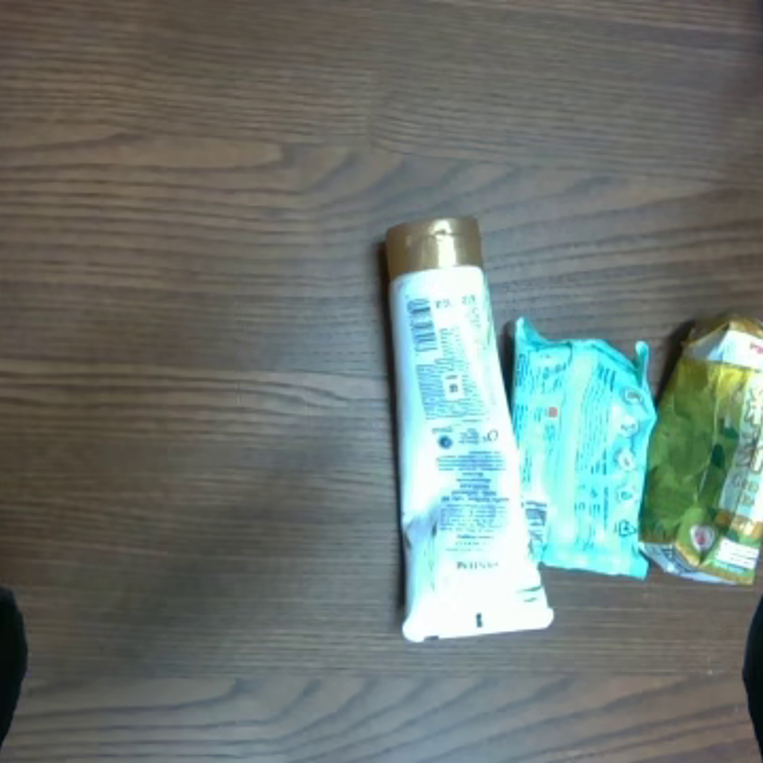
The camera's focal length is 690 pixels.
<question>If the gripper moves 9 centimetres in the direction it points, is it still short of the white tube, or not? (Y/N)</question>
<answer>Y</answer>
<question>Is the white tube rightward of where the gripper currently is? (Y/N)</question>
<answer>Y</answer>
